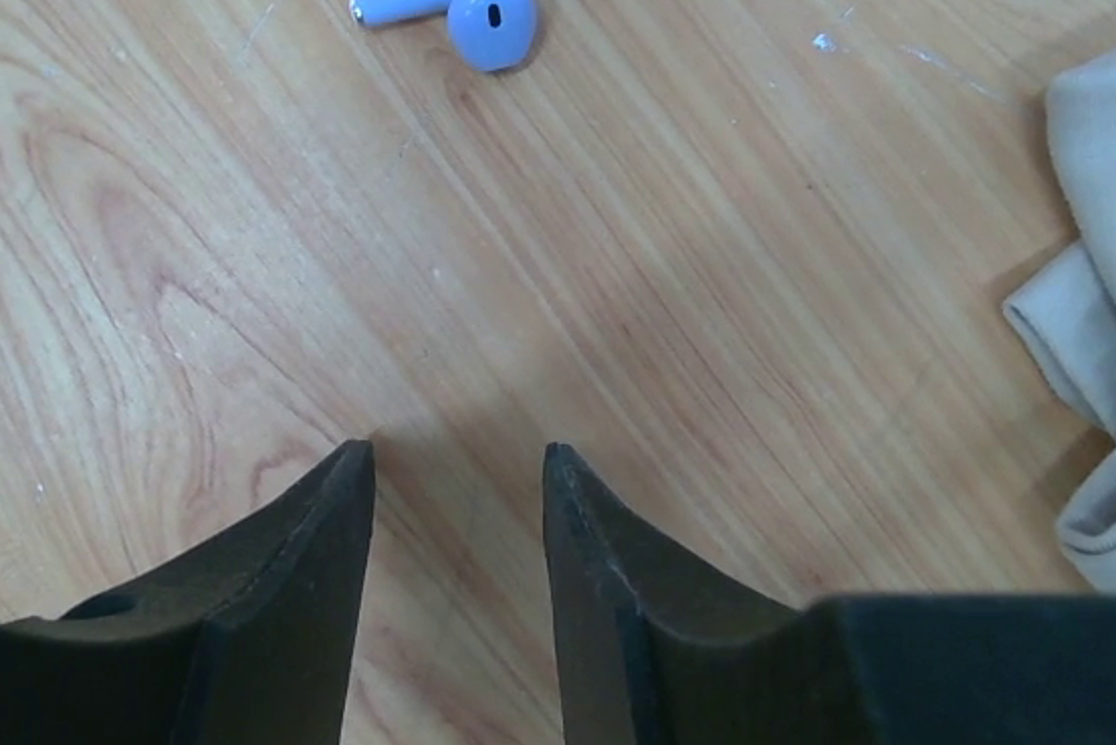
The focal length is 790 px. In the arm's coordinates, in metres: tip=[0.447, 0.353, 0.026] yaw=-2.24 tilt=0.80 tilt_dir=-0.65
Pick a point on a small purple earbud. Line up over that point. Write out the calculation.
Small purple earbud: at (489, 7)
Spot straight below the gripper: (457, 458)
Gap right in the image ≈ 0.005 m
Gap up in the image ≈ 0.082 m
Image right, in the arm's axes = (cos(yaw), sin(yaw)) = (cos(-2.24), sin(-2.24)) = (-0.620, -0.784)
Image up, in the arm's axes = (-sin(yaw), cos(yaw)) = (0.784, -0.620)
Move = gap right × image right + gap up × image up = 0.005 × (-0.620, -0.784) + 0.082 × (0.784, -0.620) = (0.061, -0.055) m
New position = tip + move = (0.447, 0.353) + (0.061, -0.055) = (0.508, 0.298) m
Length of the move = √(0.061² + (-0.055)²) = 0.082 m
Lined up before moving (within 0.02 m)? 0.082 ≥ 0.02, so no
